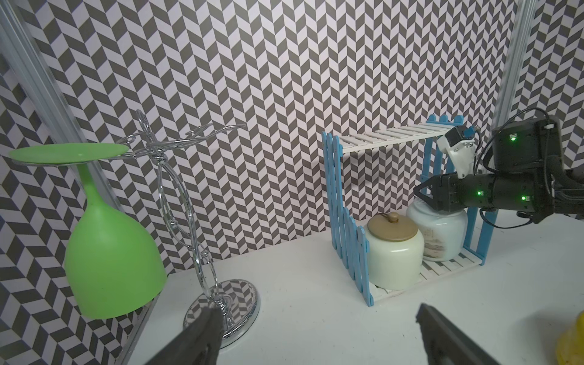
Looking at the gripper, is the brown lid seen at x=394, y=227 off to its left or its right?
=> right
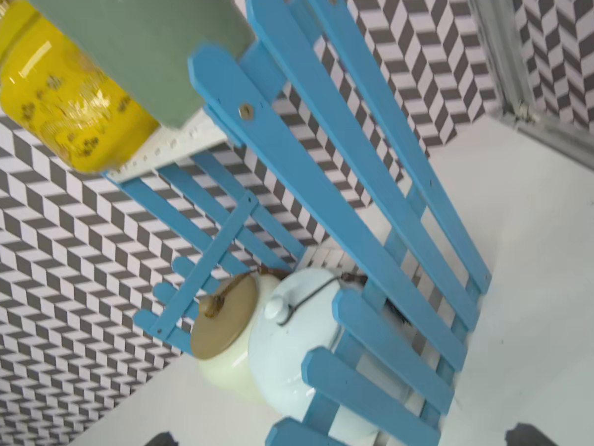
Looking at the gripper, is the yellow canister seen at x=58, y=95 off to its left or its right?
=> left
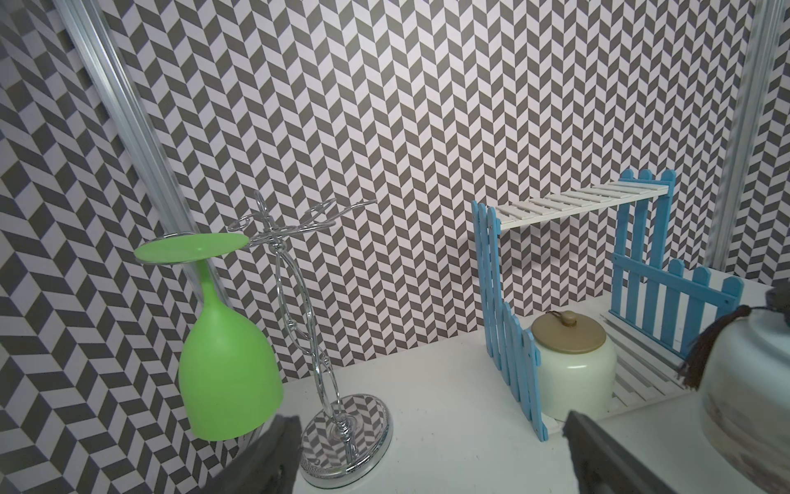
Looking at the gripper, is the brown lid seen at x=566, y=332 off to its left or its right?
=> right
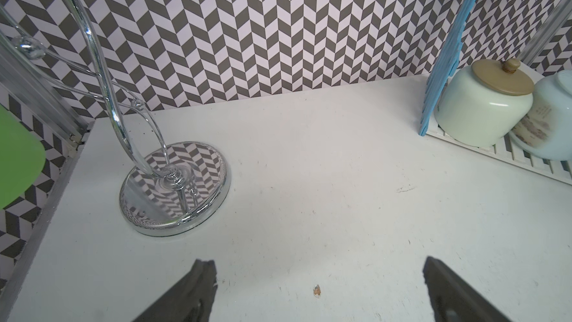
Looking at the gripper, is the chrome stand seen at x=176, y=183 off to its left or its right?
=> left
